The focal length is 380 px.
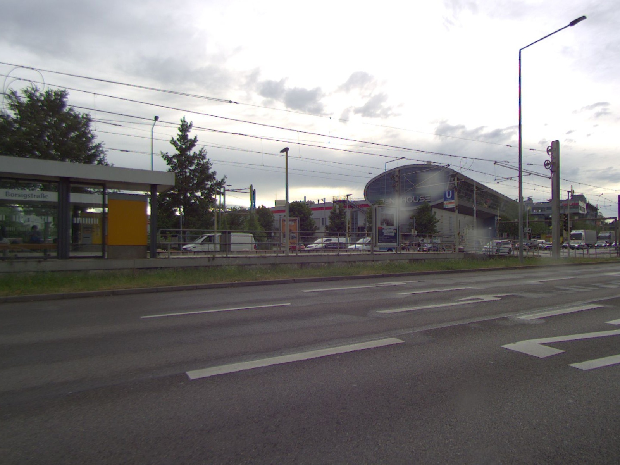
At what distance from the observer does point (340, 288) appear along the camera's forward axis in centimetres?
1008

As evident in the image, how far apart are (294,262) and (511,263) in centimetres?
1089

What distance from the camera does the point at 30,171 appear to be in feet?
35.4

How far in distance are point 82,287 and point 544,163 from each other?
992 inches

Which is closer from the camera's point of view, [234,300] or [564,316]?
[564,316]

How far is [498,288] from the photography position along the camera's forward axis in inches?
405

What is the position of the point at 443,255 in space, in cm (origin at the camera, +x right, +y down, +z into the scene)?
(679, 115, 1910)

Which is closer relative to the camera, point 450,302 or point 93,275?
point 450,302

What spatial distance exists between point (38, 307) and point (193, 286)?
349 centimetres

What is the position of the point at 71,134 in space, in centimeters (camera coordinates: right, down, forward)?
(-1900, -752, 3142)

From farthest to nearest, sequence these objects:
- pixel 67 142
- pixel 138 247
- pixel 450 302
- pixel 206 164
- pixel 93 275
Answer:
1. pixel 206 164
2. pixel 67 142
3. pixel 138 247
4. pixel 93 275
5. pixel 450 302

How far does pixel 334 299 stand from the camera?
846 centimetres

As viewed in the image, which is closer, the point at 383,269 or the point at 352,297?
the point at 352,297

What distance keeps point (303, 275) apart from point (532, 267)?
11.2 meters

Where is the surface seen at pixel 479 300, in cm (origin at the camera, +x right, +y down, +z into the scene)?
(382, 147, 839)

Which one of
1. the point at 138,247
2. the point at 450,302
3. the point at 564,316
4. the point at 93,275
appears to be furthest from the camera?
the point at 138,247

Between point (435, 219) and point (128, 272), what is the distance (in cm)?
7014

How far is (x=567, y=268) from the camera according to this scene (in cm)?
1654

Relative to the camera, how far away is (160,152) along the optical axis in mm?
35528

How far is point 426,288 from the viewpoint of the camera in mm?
10214

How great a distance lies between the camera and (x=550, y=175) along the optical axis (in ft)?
77.2

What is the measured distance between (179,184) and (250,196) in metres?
14.6

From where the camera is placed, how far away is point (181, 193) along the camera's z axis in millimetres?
35604
